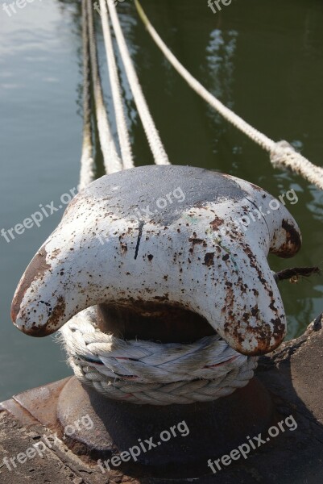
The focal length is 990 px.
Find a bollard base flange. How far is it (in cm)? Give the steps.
Position in the image: (163, 429)
Opposite edges: (62, 426), (273, 421)
Apparent span = √((273 - 62)² + (426 - 421)²) = 211 px
Real span ≈ 35.8 cm
Distance from the camera = focal length × real span / apparent span = 990 × 35.8 / 211 = 168.0 cm
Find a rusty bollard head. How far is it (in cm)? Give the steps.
Position in the image: (164, 255)
Opposite edges: (29, 264), (297, 250)
Apparent span = √((297 - 29)² + (264 - 250)²) = 268 px
Real span ≈ 42.2 cm
Distance from the camera = focal length × real span / apparent span = 990 × 42.2 / 268 = 155.9 cm
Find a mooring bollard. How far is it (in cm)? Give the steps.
Position in the image: (162, 313)
Opposite edges: (152, 473), (171, 168)
Apparent span = √((171 - 152)² + (473 - 168)²) = 306 px
Real span ≈ 50.2 cm
Distance from the camera = focal length × real span / apparent span = 990 × 50.2 / 306 = 162.4 cm
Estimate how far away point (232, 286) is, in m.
1.50
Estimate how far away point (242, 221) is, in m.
1.59
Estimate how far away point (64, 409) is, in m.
1.75
